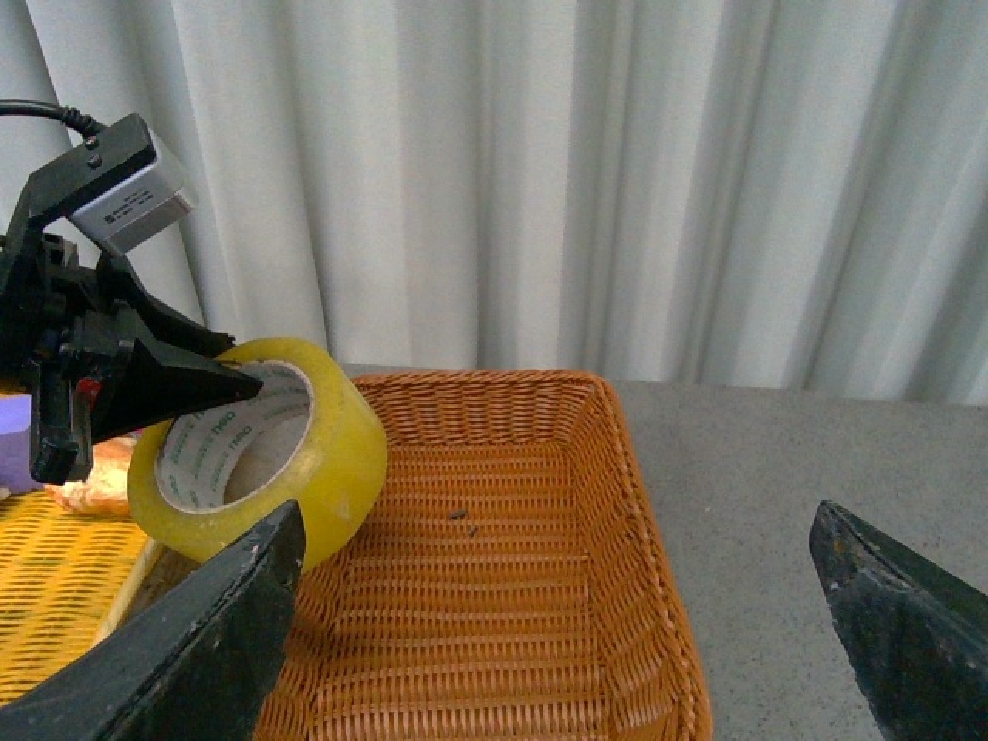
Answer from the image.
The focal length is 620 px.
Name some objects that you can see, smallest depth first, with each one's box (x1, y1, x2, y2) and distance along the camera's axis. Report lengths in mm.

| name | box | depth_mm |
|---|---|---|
| yellow plastic basket | [0, 492, 148, 705] | 420 |
| purple object | [0, 395, 43, 494] | 470 |
| white curtain | [0, 0, 988, 403] | 604 |

